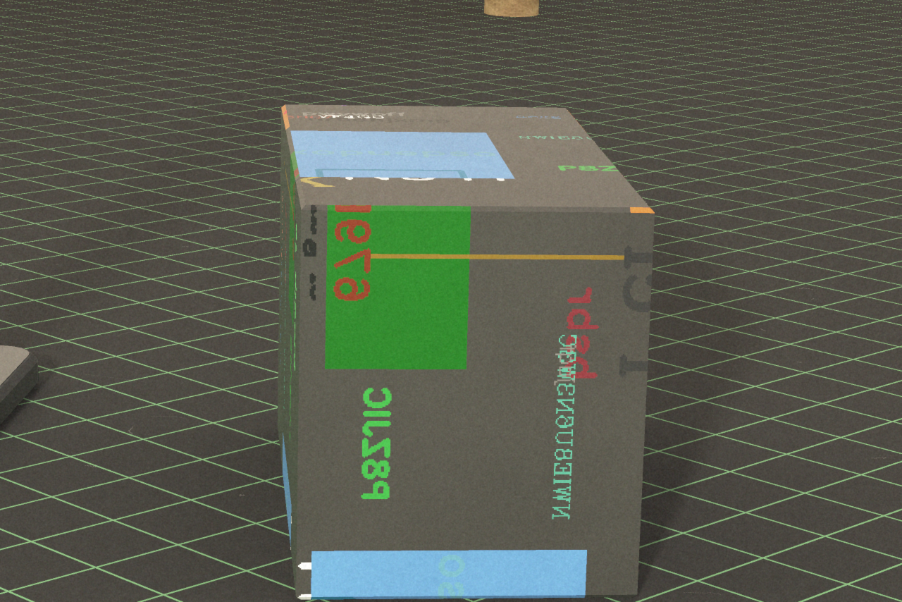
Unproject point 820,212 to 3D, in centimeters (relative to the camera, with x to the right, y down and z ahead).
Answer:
(12.0, -2.9, 84.9)

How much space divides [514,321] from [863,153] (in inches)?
20.19

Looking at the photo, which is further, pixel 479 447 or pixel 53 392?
pixel 53 392

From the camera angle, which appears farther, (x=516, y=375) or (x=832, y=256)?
(x=832, y=256)

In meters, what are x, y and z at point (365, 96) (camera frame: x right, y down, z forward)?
(-0.035, -0.083, 1.058)

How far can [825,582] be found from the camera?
49.7cm

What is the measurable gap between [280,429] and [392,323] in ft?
0.355

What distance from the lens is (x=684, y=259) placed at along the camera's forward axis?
0.774 m

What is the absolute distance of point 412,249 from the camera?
0.466 m

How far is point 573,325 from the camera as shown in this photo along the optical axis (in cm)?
47.2

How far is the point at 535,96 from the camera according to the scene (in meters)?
1.070

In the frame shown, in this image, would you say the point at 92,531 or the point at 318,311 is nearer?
the point at 318,311

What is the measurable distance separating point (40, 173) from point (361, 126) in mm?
355

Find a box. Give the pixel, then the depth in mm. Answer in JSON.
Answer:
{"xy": [460, 354], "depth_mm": 471}

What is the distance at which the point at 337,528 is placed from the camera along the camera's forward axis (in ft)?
1.563

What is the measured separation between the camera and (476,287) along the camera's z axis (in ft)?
1.536

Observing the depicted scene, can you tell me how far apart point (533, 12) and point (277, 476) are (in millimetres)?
801

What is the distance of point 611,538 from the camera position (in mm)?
482
